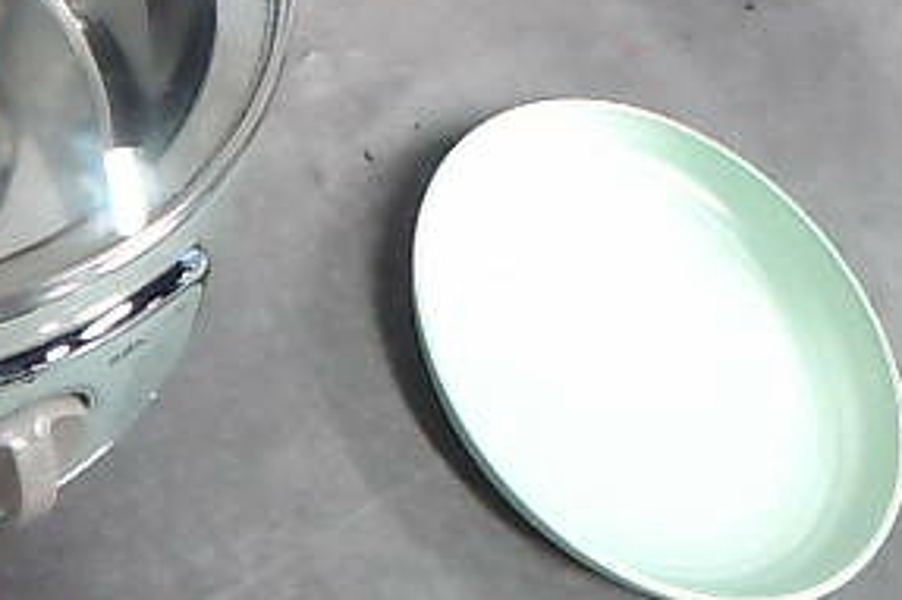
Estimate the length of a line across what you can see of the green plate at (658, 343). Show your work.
True size ≈ 20.7 cm
Opposite edges: (449, 150), (867, 568)
Size in the image = √((867 − 449)² + (568 − 150)²) = 591 px
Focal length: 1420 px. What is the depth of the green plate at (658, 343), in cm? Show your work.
Distance from the camera = focal length × true size ÷ size in the image = 1420 × 20.7 ÷ 591 = 49.7 cm
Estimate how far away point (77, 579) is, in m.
0.397
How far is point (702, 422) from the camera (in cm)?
52.8
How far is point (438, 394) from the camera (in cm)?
48.5
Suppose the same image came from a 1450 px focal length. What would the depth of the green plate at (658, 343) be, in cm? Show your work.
Distance from the camera = focal length × true size ÷ size in the image = 1450 × 20.7 ÷ 591 = 50.8 cm
